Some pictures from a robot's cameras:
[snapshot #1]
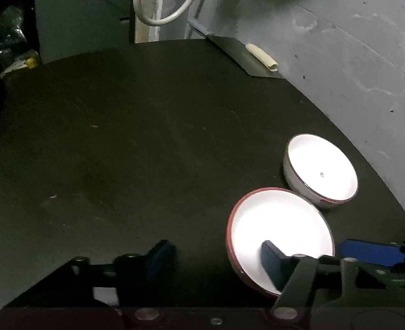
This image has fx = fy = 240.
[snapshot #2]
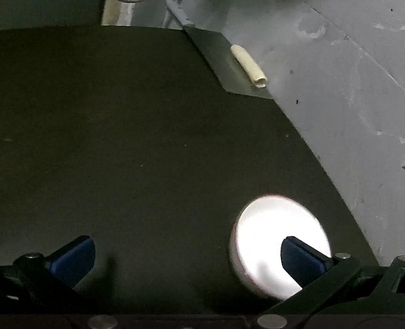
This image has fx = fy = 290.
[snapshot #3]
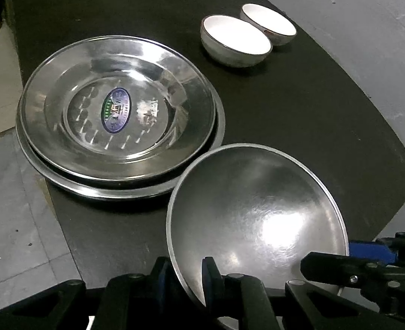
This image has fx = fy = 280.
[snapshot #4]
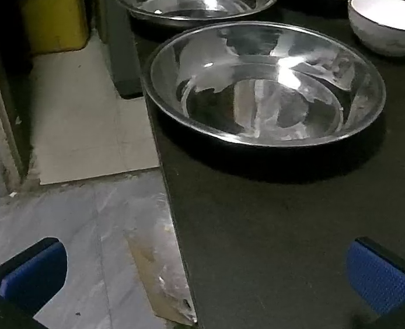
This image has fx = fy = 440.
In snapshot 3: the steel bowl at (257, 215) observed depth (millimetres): 189
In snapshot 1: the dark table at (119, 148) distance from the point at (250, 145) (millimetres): 145
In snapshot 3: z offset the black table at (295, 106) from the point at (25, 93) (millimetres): 140
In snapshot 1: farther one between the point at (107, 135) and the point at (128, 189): point at (107, 135)
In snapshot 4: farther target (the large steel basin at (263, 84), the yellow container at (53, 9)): yellow container
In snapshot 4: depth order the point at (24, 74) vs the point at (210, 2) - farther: point at (24, 74)
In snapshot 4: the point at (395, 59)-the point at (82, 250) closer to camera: point at (395, 59)
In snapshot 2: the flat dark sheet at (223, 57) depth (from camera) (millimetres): 421
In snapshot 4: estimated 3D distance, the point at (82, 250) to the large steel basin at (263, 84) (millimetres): 930
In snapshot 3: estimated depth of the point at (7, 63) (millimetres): 1159
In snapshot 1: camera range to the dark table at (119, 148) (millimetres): 234
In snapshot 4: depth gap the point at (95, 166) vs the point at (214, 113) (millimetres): 1070
